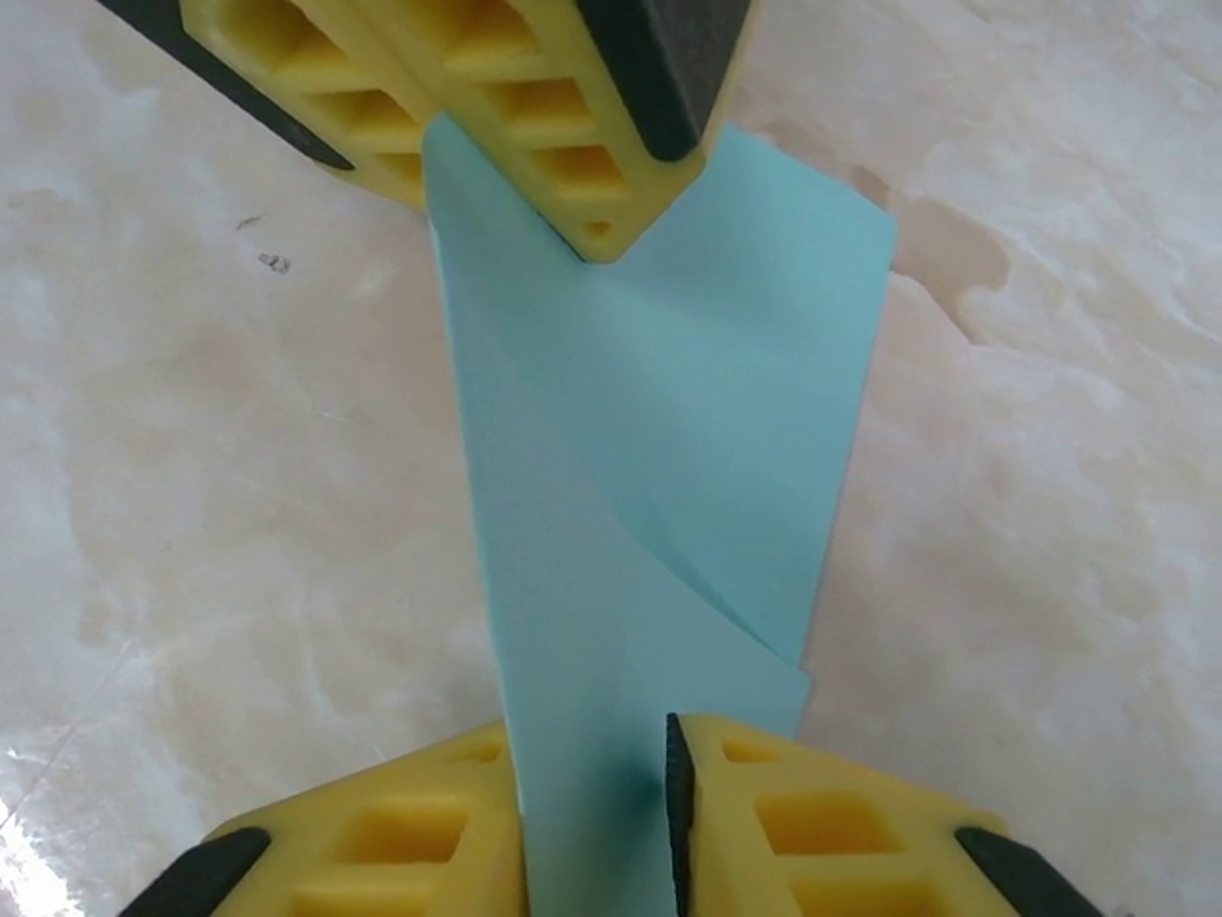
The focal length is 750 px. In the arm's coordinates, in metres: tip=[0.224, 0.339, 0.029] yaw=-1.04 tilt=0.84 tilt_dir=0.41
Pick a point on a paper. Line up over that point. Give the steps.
Paper: at (659, 402)
Where the gripper would land: (612, 751)
Error right in the image ~ 0.009 m
Error up in the image ~ 0.055 m
Image right, in the arm's axes = (cos(yaw), sin(yaw)) = (cos(-1.04), sin(-1.04)) = (0.506, -0.862)
Image up, in the arm's axes = (-sin(yaw), cos(yaw)) = (0.862, 0.506)
Move = error right * image right + error up * image up = 0.009 * (0.506, -0.862) + 0.055 * (0.862, 0.506) = (0.052, 0.020) m
Goal = tip + move = (0.224, 0.339) + (0.052, 0.020) = (0.276, 0.359) m
Distance to move = sqrt(0.052**2 + 0.020**2) = 0.056 m
Lined up before the move (within 0.02 m)? 0.056 >= 0.02, so no
